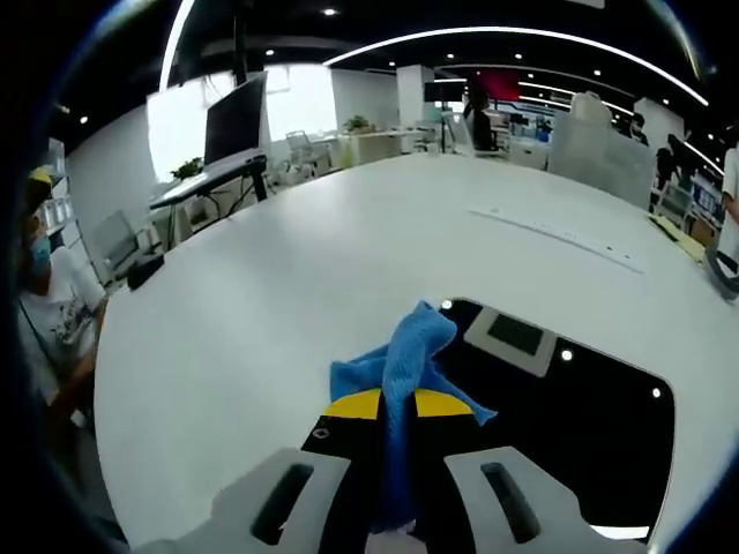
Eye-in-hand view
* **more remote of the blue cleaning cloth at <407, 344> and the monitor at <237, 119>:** monitor
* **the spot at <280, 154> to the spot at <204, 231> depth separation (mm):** 3588
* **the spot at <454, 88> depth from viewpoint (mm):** 2561
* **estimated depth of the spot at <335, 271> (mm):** 243
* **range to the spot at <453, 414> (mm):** 78
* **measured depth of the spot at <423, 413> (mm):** 80
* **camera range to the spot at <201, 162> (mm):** 1803
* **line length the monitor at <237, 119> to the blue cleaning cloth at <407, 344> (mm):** 745
